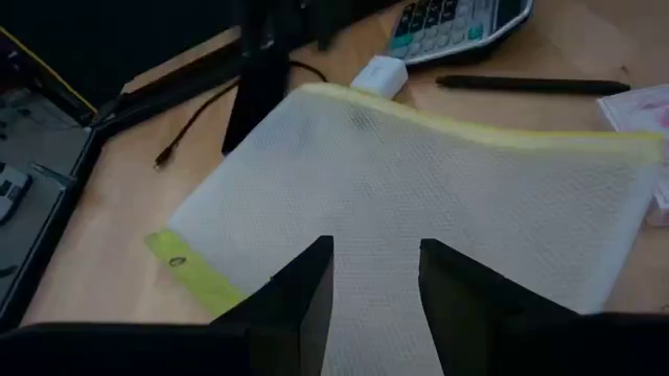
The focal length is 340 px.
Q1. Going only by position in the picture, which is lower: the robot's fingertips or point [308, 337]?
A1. point [308, 337]

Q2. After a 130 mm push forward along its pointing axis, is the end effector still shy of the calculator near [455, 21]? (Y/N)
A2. Y

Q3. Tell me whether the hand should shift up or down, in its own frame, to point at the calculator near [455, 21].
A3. up

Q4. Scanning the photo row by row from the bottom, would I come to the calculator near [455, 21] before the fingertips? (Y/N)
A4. N

